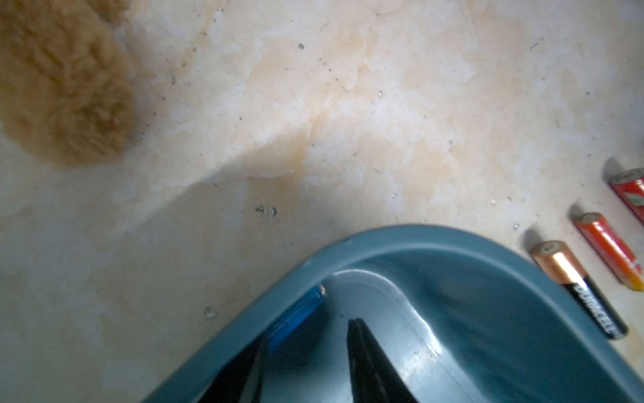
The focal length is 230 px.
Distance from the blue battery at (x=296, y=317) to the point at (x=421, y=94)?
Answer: about 131 mm
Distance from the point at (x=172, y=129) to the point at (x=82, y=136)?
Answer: about 34 mm
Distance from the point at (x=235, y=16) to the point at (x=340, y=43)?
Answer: about 61 mm
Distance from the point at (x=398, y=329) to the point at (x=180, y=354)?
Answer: about 103 mm
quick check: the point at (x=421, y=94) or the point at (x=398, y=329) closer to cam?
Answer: the point at (x=398, y=329)
